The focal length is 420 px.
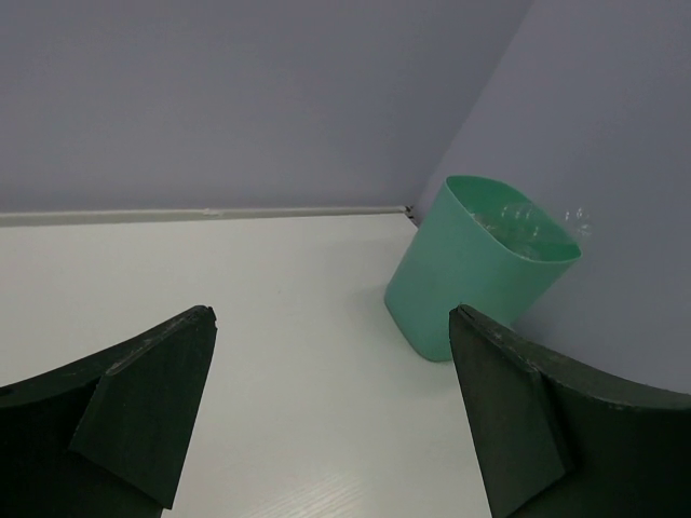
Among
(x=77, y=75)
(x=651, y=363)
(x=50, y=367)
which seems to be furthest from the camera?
(x=651, y=363)

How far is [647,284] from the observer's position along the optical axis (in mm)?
720

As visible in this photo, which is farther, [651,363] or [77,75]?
[651,363]

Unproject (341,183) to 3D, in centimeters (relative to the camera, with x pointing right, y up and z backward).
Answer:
(-1.5, 18.1, -94.6)

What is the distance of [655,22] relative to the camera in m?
0.673

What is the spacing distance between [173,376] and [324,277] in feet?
2.160

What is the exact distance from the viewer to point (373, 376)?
649 millimetres

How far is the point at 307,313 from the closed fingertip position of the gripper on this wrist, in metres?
0.551

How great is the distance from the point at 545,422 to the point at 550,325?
0.879 meters

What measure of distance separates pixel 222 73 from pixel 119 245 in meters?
0.307

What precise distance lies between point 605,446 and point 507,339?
4.7 cm

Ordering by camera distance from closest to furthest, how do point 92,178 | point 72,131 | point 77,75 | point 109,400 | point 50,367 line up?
point 109,400 < point 50,367 < point 77,75 < point 72,131 < point 92,178

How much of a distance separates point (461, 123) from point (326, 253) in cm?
46.4

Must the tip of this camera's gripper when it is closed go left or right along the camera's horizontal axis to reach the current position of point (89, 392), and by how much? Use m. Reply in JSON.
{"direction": "left", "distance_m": 0.043}

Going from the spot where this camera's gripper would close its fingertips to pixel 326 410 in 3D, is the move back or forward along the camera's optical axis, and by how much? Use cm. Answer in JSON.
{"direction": "forward", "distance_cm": 42.5}

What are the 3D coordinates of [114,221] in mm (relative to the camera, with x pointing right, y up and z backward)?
(-387, 72, -694)

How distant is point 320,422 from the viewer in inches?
21.95

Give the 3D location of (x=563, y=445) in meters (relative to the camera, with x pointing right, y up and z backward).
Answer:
(0.037, -0.031, -0.073)

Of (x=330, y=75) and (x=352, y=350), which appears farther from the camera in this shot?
(x=330, y=75)

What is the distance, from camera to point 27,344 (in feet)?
1.588

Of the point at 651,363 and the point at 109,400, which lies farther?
the point at 651,363

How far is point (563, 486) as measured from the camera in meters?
0.074

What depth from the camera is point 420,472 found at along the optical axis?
0.562 meters

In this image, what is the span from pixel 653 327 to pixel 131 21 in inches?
36.33

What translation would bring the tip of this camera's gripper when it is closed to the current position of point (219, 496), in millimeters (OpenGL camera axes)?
(-132, -232, -298)

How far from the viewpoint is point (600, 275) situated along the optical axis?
77.9 centimetres

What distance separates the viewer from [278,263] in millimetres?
755
